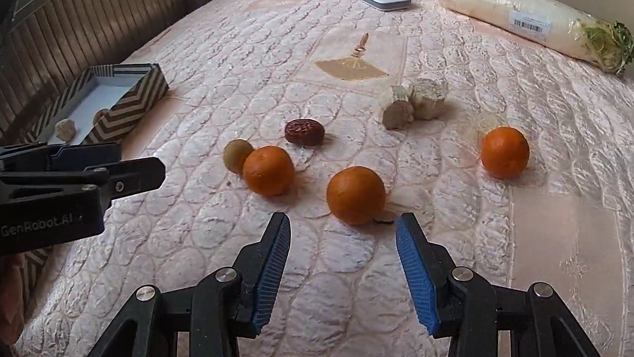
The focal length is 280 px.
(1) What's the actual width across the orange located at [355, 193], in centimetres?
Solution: 3.1 cm
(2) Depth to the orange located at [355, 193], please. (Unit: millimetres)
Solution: 140 mm
